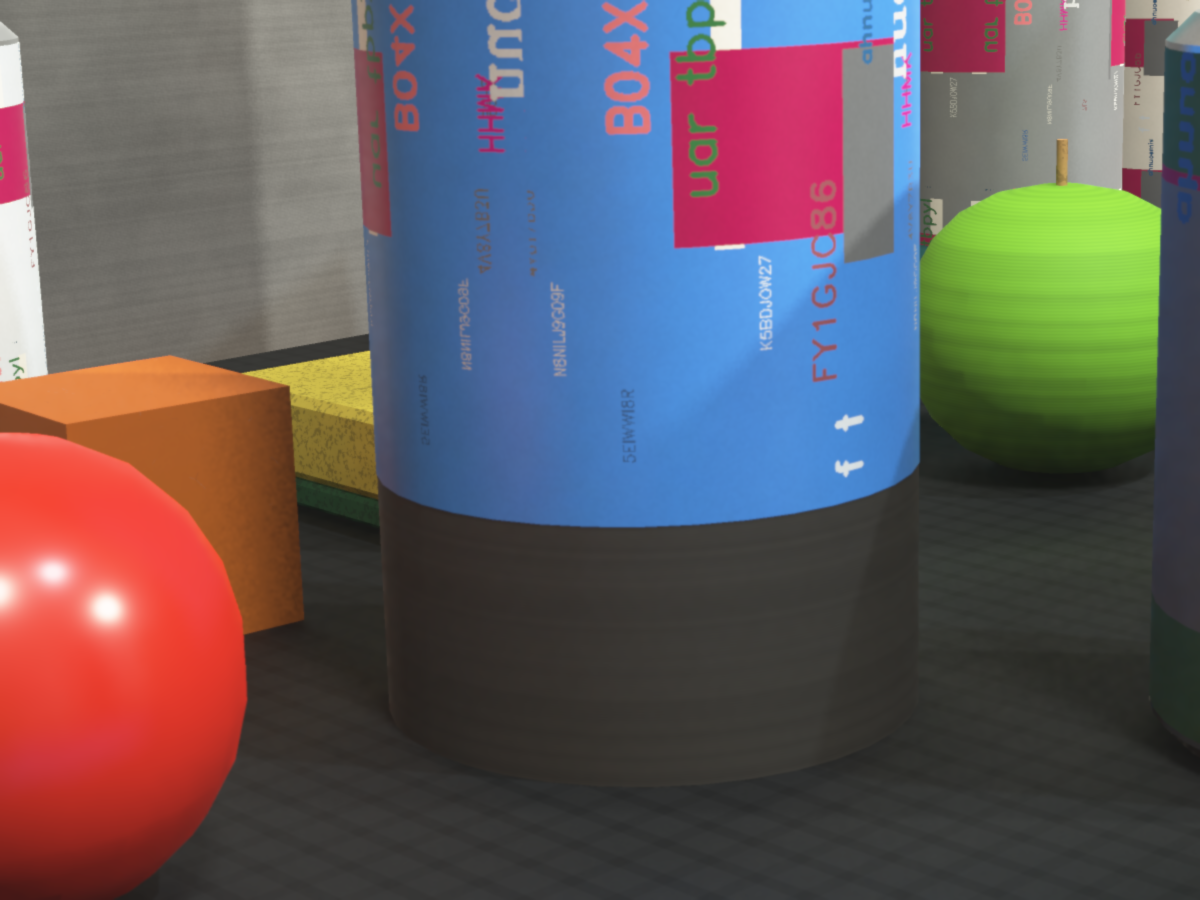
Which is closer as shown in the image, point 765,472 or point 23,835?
point 23,835

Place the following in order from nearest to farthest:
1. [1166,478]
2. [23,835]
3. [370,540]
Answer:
[23,835]
[1166,478]
[370,540]

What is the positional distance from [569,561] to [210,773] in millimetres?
68

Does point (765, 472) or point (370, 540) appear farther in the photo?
point (370, 540)

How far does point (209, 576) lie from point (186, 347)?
53.1 centimetres

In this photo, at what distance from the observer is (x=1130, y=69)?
78.8cm

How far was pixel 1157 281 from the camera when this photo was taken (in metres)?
0.49

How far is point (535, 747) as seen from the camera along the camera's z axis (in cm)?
34.5

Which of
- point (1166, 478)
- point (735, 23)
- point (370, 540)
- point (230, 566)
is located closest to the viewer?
point (735, 23)

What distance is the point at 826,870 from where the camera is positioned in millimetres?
310

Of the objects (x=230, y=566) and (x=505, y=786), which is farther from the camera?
(x=230, y=566)

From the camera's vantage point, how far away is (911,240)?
351 millimetres

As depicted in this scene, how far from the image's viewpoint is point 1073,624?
1.355 feet

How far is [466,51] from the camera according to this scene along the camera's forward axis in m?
0.33

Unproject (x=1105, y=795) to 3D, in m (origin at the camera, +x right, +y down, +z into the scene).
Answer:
(0.073, 0.050, 0.333)

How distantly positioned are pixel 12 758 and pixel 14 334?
20.7cm

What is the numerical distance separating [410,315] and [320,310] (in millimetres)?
515

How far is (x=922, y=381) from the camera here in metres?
0.52

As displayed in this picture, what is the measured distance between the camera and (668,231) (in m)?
0.32

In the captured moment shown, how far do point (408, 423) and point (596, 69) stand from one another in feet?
0.21

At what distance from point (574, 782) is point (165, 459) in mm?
107

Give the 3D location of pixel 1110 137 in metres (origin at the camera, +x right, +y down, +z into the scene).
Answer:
(0.132, -0.081, 0.596)

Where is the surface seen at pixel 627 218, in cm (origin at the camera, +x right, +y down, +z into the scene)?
(0.4, -3.2, 32.3)
